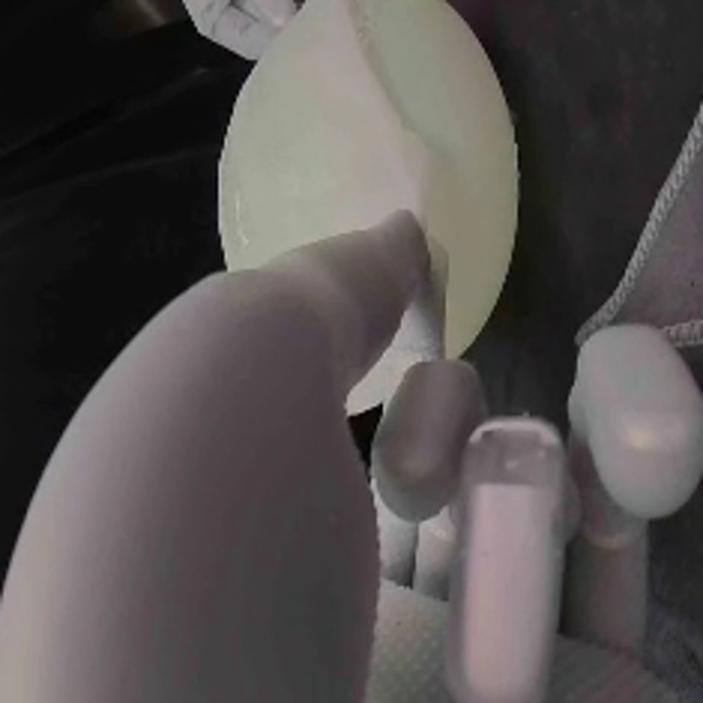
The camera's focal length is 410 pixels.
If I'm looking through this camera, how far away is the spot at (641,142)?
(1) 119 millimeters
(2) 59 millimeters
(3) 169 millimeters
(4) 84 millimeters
(1) 119 millimeters

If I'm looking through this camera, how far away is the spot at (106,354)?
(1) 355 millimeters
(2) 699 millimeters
(2) 699 millimeters

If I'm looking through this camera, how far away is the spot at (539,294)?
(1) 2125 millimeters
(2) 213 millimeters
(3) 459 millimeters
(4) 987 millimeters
(2) 213 millimeters

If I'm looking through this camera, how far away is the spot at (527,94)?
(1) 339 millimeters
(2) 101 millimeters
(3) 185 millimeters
(3) 185 millimeters

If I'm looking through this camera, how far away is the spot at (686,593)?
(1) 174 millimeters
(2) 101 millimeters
(2) 101 millimeters

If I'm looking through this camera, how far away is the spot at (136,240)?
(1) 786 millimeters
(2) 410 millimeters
(1) 786 millimeters

